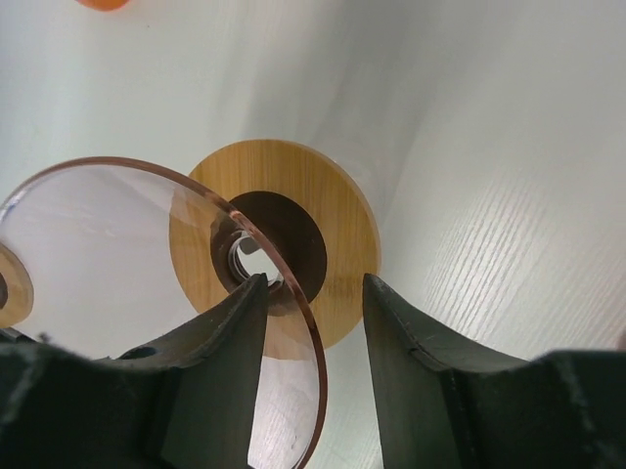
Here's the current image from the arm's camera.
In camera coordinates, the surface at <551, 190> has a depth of 28.0 cm.
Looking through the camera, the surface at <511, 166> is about 28.4 cm away.
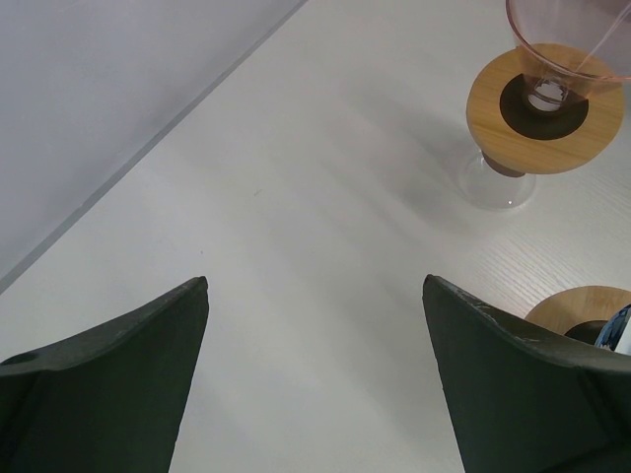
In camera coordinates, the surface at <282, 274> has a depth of 47.6 cm.
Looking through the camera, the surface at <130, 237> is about 53.1 cm away.
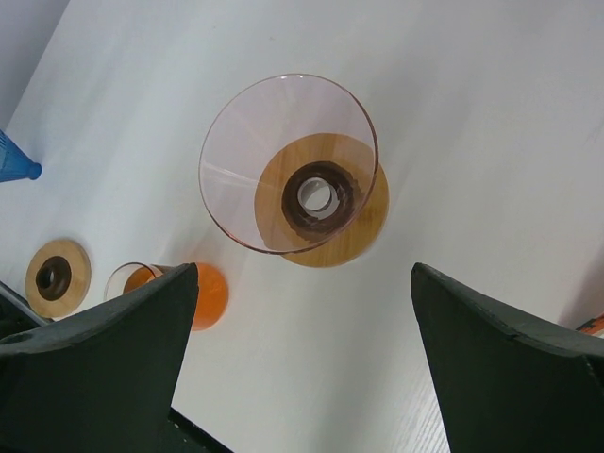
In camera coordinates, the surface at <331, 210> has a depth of 31.4 cm.
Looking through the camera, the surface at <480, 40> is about 44.6 cm away.
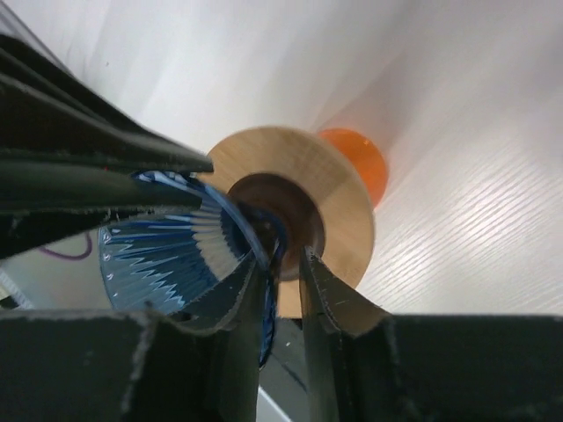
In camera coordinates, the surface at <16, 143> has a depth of 8.0 cm.
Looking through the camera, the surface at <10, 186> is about 8.6 cm away.
